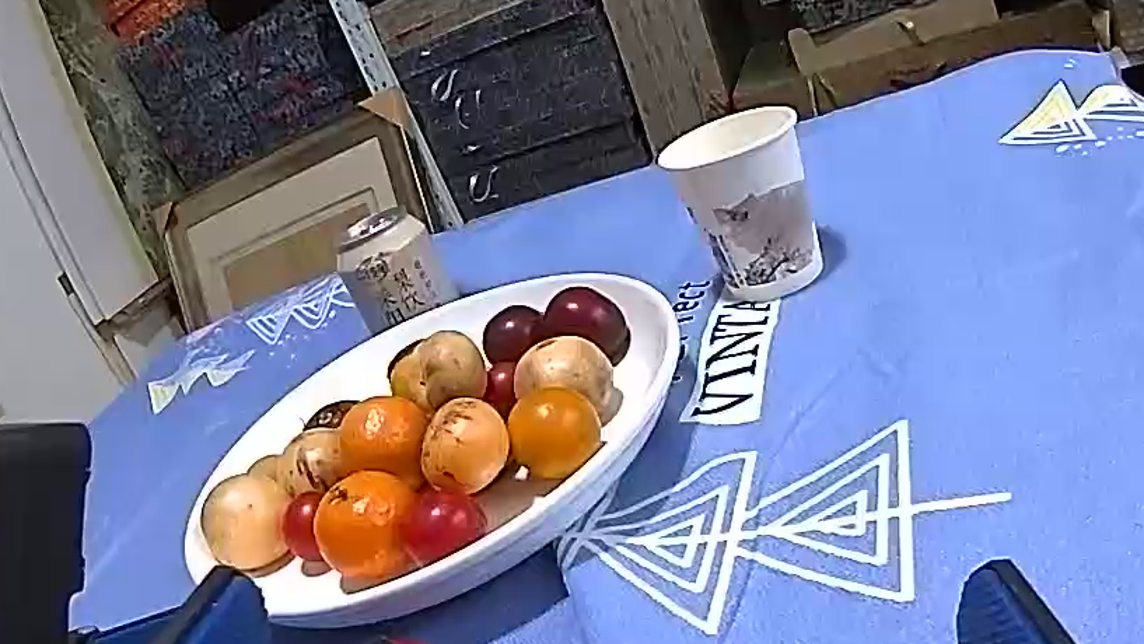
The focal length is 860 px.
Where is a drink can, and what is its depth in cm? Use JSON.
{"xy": [388, 262], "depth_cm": 52.6}
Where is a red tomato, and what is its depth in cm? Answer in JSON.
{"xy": [443, 521], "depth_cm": 31.0}
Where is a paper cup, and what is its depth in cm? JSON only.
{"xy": [738, 174], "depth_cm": 40.2}
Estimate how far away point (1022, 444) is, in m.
0.268
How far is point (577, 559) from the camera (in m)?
0.305
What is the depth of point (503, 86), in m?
1.493
